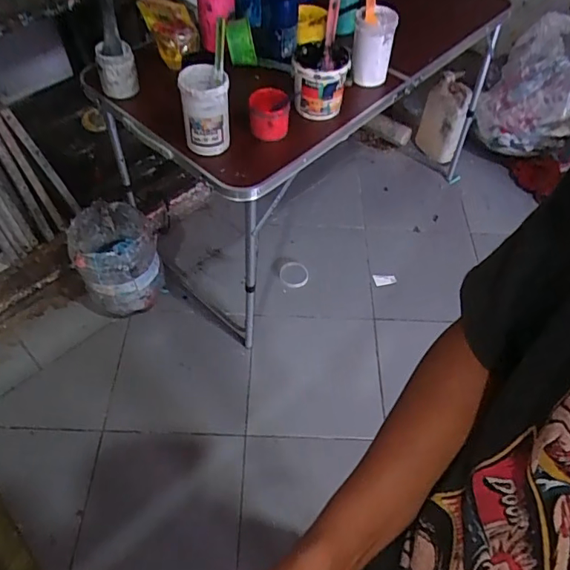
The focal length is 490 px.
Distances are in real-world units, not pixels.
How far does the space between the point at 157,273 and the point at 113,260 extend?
7.27 inches

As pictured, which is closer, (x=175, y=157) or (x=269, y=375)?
(x=175, y=157)

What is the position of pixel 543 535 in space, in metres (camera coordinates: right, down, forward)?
(0.137, 0.133, 0.261)

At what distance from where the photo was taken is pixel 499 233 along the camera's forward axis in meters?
1.957

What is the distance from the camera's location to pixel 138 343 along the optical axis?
153.6cm

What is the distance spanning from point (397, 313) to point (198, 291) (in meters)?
0.670

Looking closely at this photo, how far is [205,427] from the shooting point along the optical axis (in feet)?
4.581

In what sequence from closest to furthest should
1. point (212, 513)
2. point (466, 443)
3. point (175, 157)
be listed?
1. point (466, 443)
2. point (175, 157)
3. point (212, 513)

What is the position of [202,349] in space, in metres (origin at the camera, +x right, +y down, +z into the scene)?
(-0.256, 0.199, 1.524)

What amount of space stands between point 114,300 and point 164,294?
0.192 m

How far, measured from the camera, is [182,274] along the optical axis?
164.6cm

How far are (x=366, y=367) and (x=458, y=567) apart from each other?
4.012 ft

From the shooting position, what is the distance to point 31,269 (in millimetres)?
1555

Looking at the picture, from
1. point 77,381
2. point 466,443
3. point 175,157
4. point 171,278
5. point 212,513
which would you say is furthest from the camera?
point 171,278

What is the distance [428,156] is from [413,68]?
0.846 meters

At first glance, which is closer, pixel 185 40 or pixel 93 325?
pixel 185 40

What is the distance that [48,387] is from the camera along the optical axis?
4.723 ft

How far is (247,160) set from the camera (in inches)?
40.87

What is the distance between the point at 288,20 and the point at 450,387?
35.24 inches

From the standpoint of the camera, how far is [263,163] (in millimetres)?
1043

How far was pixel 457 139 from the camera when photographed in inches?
73.48

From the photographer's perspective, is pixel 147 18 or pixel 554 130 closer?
pixel 147 18

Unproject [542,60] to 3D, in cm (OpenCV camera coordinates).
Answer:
(89.9, -78.5, 172.1)
